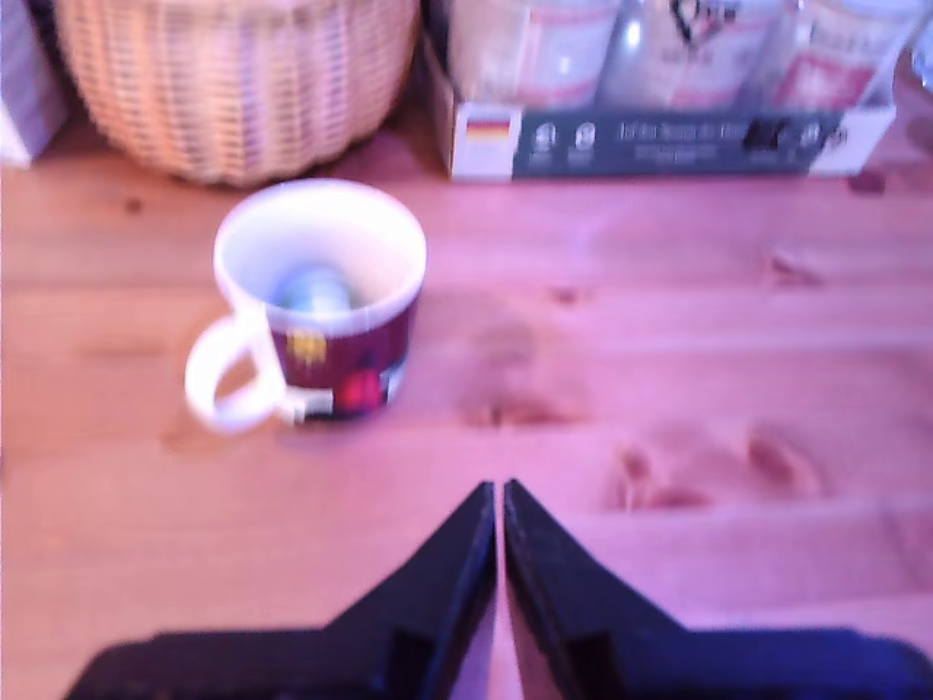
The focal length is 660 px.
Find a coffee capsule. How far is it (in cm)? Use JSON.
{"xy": [312, 289], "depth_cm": 30.8}
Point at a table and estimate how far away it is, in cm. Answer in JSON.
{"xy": [699, 336], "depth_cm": 36.9}
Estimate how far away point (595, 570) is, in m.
0.093
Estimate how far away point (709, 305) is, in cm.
38.5
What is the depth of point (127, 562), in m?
0.256
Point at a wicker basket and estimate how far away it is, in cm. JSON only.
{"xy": [233, 80], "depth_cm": 33.6}
